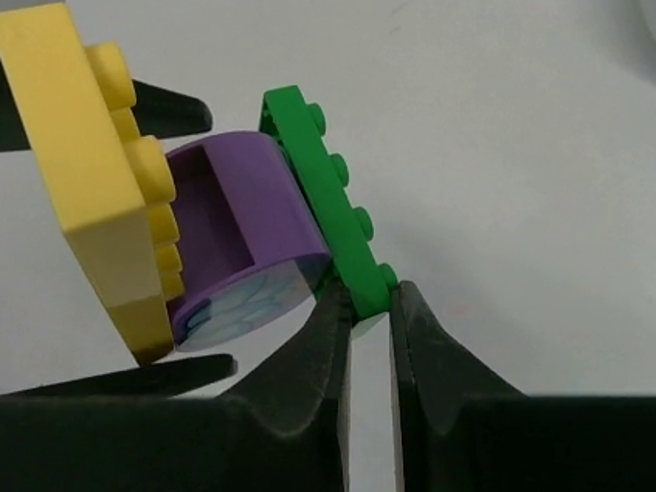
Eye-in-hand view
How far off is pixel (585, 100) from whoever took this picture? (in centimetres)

32.4 cm

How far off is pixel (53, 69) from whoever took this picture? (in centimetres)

9.7 cm

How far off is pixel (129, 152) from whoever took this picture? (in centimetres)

10.0 cm

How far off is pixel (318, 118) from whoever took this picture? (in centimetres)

15.6 cm

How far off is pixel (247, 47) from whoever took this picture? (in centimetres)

45.8 cm

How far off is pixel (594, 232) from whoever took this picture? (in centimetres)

30.7 cm

